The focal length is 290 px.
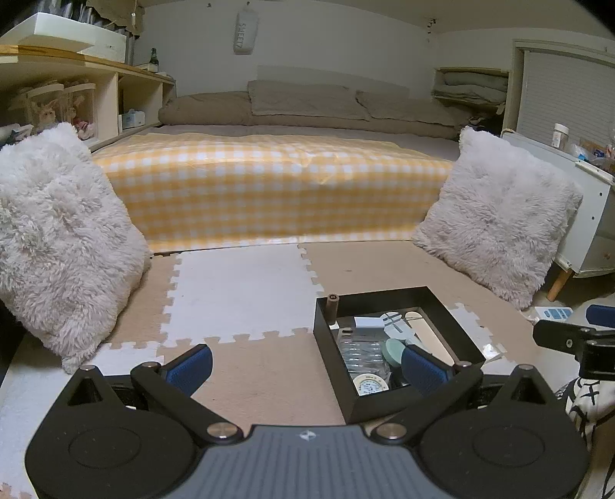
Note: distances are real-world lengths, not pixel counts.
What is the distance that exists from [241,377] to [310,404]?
0.102 meters

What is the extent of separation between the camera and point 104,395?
0.066 meters

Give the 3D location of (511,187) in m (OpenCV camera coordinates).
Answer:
(0.463, -0.210, 0.504)

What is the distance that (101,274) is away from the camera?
38.2cm

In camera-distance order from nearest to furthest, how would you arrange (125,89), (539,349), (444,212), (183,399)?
(183,399)
(539,349)
(444,212)
(125,89)

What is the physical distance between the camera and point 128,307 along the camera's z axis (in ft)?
1.525

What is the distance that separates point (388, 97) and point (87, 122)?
1.859 metres

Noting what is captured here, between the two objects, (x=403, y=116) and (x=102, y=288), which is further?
(x=403, y=116)

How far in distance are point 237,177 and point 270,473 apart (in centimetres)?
57.5

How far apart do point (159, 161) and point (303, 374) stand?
494 mm

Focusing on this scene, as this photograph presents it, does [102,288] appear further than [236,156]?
No

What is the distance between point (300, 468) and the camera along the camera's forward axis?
49 mm

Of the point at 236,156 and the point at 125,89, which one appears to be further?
the point at 125,89

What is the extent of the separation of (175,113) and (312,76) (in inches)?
38.62

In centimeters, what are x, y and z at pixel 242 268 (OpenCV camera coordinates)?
(-13.7, -2.6, 60.0)

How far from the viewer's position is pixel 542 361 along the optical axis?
40.1 centimetres

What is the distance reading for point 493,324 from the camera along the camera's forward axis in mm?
491

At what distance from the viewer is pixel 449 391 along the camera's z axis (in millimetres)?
75

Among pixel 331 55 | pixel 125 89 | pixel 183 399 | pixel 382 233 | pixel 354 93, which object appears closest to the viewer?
pixel 183 399

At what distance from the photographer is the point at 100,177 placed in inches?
16.51

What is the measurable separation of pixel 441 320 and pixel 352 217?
36.3cm

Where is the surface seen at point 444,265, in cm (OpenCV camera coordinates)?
(35.1, -3.9, 67.0)

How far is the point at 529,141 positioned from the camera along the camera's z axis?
553 millimetres
